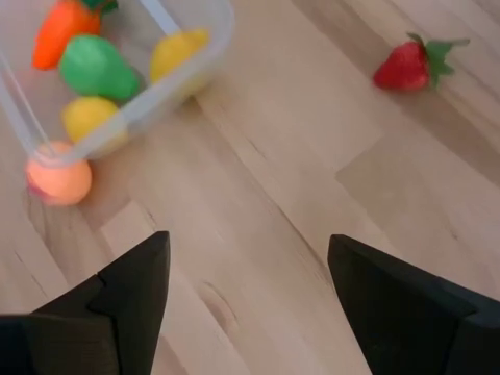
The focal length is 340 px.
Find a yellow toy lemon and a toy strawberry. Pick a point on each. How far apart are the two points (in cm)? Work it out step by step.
Yellow toy lemon: at (182, 43), depth ≈ 24.3 cm
Toy strawberry: at (415, 67), depth ≈ 22.2 cm
Difference across the image ≈ 15.8 cm
Depth difference = 24.3 - 22.2 = 2.1 cm
Total distance = sqrt(difference across the image^2 + depth difference^2) = sqrt(15.8^2 + 2.1^2) = 15.9 cm
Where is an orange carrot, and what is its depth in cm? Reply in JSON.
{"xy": [72, 21], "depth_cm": 27.3}
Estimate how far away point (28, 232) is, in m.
0.308
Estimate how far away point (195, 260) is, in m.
0.269
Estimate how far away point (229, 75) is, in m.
0.278
